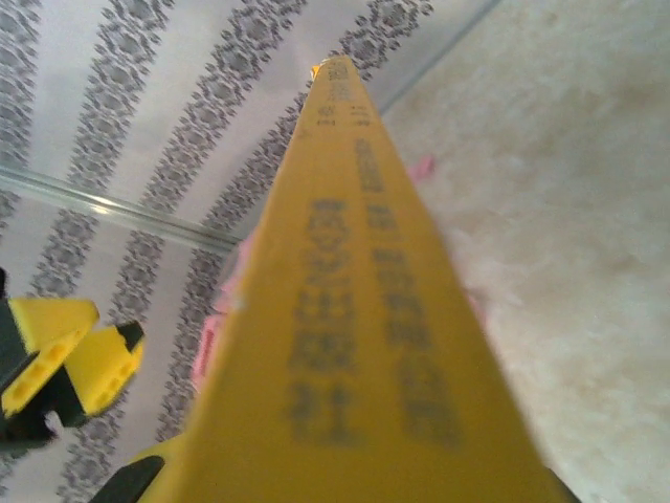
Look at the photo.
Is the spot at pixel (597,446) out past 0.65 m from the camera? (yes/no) no
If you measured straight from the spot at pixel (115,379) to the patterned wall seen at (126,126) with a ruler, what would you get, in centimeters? About 54.5 cm, straight-line.
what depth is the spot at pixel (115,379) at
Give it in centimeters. About 28.6 cm from the camera.
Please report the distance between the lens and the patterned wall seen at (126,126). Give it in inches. It's 27.2 in away.
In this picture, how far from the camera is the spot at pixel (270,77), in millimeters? The spot at pixel (270,77) sits about 613 mm away.
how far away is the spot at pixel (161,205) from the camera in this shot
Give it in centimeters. Approximately 88.0 cm.
